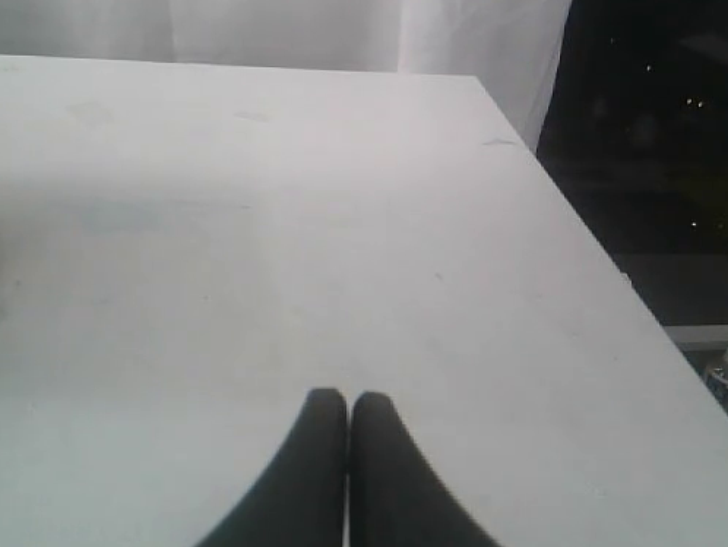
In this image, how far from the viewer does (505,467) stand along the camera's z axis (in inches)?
12.89

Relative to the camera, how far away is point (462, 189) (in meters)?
0.538

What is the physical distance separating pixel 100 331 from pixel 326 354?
120 millimetres

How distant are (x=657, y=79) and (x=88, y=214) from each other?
172.9 cm

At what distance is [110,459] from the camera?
1.032 feet

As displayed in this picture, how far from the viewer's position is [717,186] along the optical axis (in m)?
2.070

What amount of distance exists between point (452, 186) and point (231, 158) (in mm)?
170

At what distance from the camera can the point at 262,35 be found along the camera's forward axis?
2.554 ft

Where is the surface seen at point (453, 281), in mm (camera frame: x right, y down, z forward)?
(55, 5, 440)

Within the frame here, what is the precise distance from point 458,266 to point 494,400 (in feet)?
0.375

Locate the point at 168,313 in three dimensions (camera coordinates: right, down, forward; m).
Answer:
(-0.108, 0.022, 0.397)

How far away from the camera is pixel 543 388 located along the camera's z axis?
0.370 metres

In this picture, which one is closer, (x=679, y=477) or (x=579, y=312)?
(x=679, y=477)

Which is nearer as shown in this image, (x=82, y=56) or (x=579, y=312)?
(x=579, y=312)

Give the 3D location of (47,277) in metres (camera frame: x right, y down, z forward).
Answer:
(-0.183, 0.002, 0.415)

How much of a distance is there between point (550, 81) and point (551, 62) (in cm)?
2.4

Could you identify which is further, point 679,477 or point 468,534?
point 679,477

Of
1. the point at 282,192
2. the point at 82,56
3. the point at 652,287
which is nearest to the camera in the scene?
the point at 282,192

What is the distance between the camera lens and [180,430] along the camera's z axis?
33.1 centimetres

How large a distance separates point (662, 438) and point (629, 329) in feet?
0.262

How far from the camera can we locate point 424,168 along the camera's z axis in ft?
1.839

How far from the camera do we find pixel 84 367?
1.177 ft

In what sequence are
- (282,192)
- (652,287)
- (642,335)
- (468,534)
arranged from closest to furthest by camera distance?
1. (468,534)
2. (642,335)
3. (282,192)
4. (652,287)
